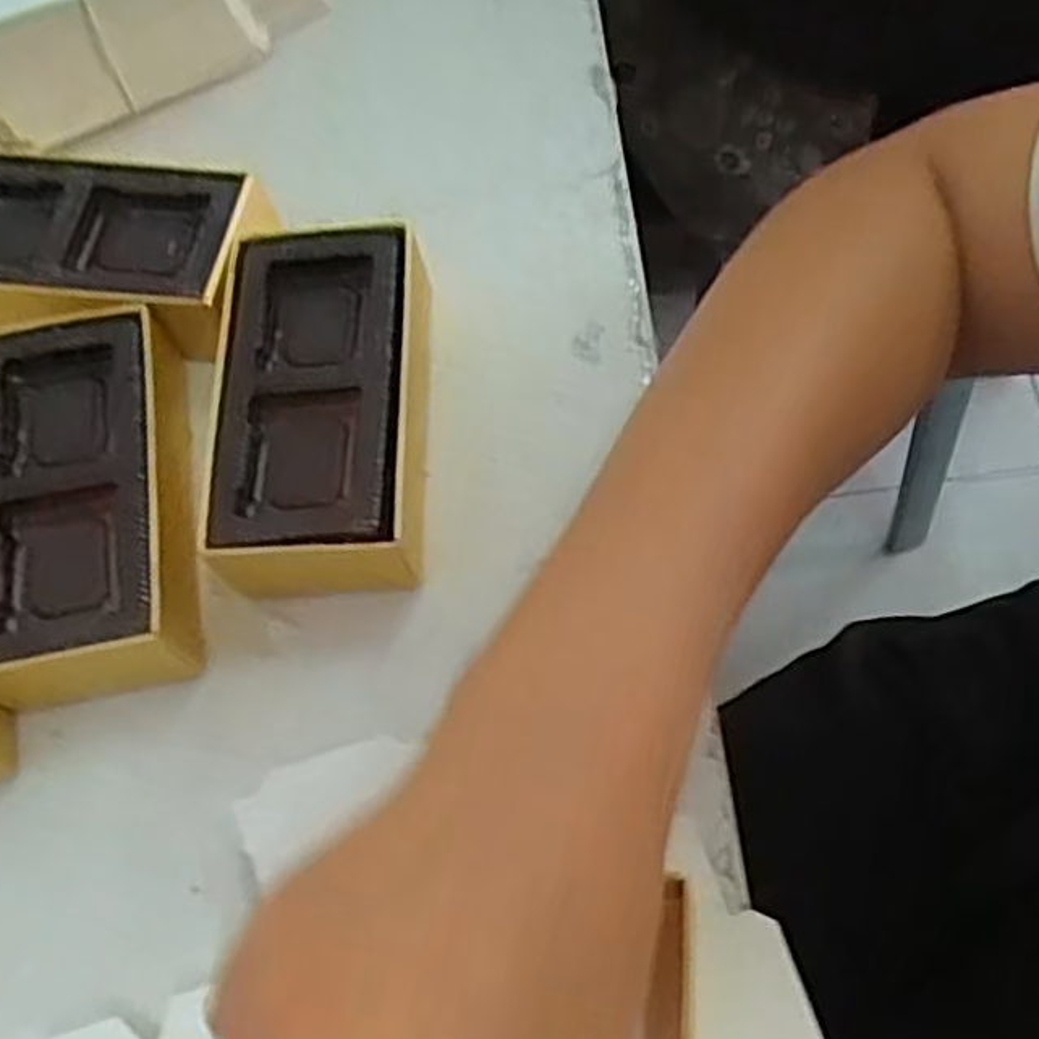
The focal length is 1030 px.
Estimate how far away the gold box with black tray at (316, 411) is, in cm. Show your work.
Edges: (323, 230), (311, 594)
True size ~ 11.2 cm
Size in the image = sqrt((323 - 311)**2 + (594 - 230)**2) = 364 px
Distance from the camera = focal length * true size / size in the image = 1030 * 11.2 / 364 = 31.7 cm
